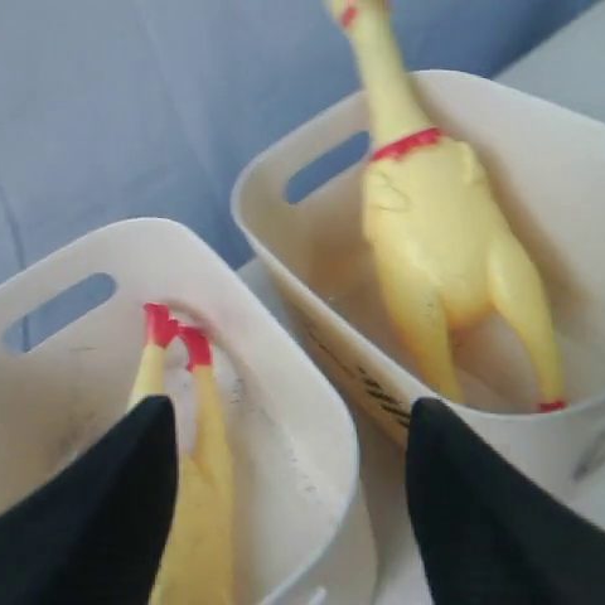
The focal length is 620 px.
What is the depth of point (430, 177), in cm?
37.2
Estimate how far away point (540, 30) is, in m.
0.722
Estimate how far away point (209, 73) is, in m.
0.552
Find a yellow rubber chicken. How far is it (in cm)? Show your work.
Position in the image: (453, 264)
Opposite edges: (369, 241), (487, 183)
Span in pixels = sqrt((487 - 369)^2 + (241 - 183)^2) = 131 px
Real span ≈ 7.8 cm
Depth = focal length * real span / span in pixels = 620 * 7.8 / 131 = 36.9 cm
